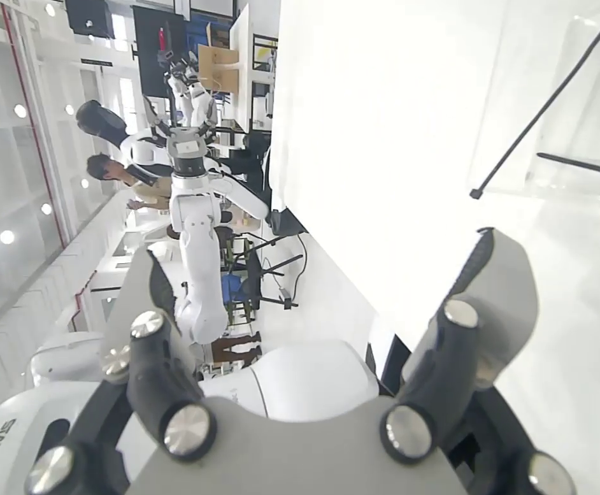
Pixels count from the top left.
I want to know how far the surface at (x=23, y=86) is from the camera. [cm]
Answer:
412.9 centimetres
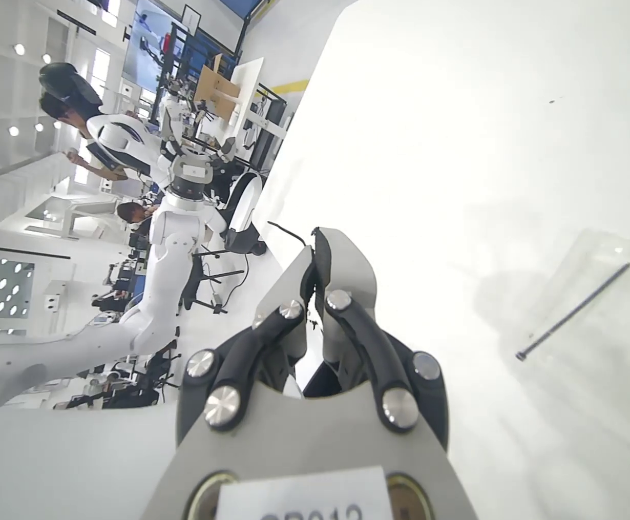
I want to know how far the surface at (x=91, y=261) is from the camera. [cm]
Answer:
426.0 centimetres
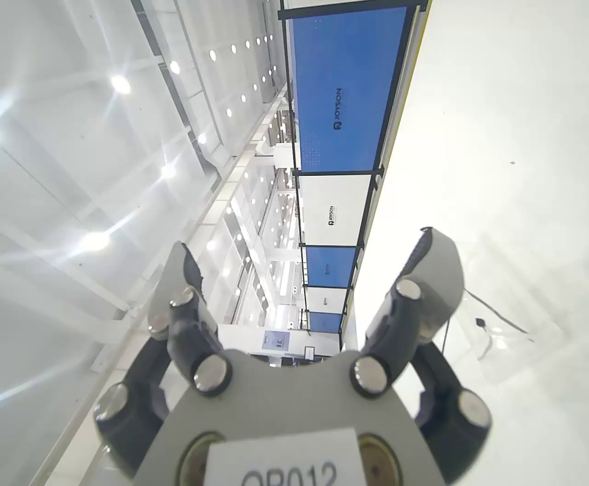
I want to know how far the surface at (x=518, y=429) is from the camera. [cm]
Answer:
15.5 centimetres
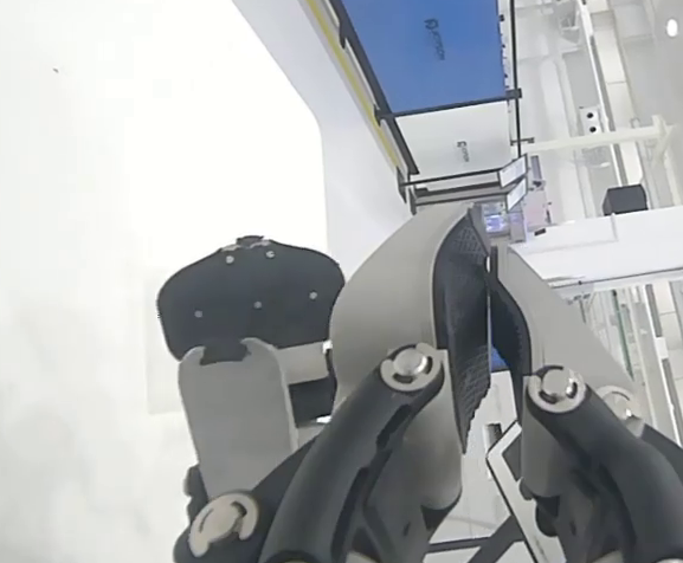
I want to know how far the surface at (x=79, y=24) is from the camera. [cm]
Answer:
37.9 centimetres
